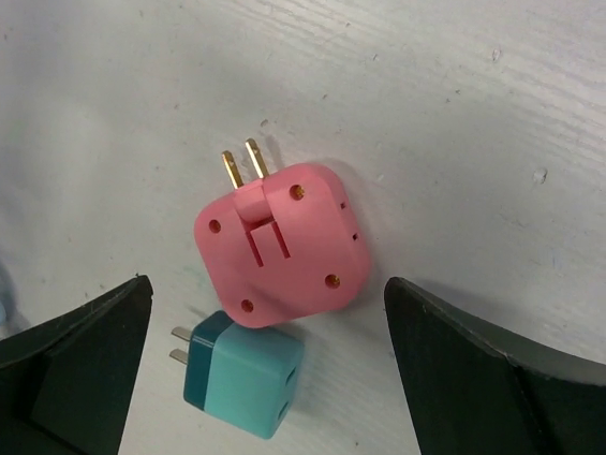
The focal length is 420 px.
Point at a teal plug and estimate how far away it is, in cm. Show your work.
Location: (242, 370)
Endpoints: (188, 348), (294, 394)
Size in the image = sqrt((294 - 188)^2 + (394 - 348)^2) = 116 px
Real size: about 5.0 cm
Distance = focal length * real size / size in the image = 420 * 5.0 / 116 = 18.1 cm
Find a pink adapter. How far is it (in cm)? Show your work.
Location: (282, 246)
Endpoints: (203, 261), (348, 201)
Size in the image = sqrt((348 - 203)^2 + (261 - 201)^2) = 157 px
Real size: about 6.5 cm
Distance = focal length * real size / size in the image = 420 * 6.5 / 157 = 17.4 cm
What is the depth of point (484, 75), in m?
0.134
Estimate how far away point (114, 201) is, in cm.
21.5
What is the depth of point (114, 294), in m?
0.126
